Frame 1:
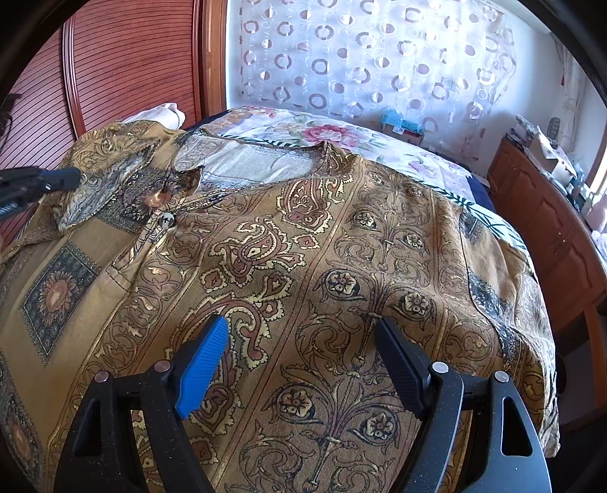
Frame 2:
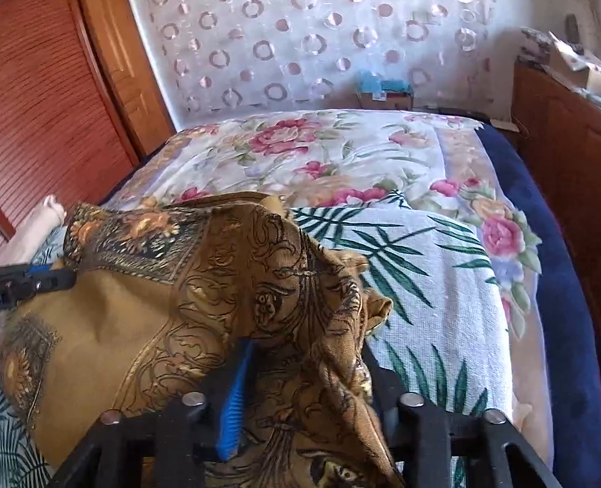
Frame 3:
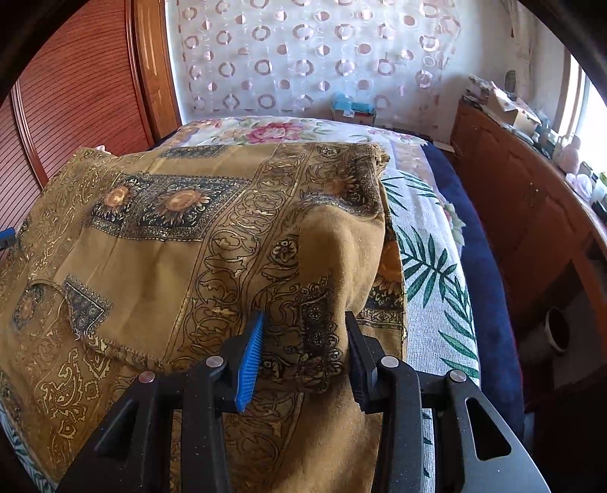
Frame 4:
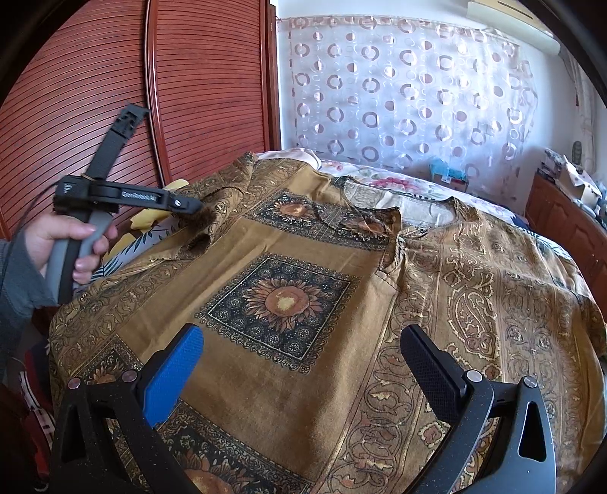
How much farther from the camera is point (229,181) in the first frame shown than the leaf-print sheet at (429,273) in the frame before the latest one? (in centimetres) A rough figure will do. 5 centimetres
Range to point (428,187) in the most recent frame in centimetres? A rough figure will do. 111 centimetres
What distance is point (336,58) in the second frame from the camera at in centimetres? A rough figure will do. 147 centimetres
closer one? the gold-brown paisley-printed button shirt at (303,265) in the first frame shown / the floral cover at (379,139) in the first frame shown The gold-brown paisley-printed button shirt
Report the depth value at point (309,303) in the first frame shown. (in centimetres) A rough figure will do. 13 centimetres
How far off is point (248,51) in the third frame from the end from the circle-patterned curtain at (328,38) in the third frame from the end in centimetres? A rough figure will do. 50 centimetres
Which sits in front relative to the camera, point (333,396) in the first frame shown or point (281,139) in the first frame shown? Point (333,396) in the first frame shown
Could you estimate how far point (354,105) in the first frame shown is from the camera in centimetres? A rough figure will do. 149 centimetres
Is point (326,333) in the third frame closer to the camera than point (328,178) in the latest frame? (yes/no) Yes
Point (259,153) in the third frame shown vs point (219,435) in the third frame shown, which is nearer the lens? Point (219,435) in the third frame shown
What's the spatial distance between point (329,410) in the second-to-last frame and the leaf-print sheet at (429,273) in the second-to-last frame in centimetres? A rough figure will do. 12 centimetres
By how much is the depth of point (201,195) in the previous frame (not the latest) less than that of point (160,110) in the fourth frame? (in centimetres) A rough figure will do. 40 centimetres
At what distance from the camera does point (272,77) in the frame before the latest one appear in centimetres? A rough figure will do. 140 centimetres
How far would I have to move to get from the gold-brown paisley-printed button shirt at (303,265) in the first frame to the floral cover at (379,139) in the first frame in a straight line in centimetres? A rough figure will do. 110 centimetres
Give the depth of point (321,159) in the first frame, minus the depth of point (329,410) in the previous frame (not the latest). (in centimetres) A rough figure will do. 14 centimetres
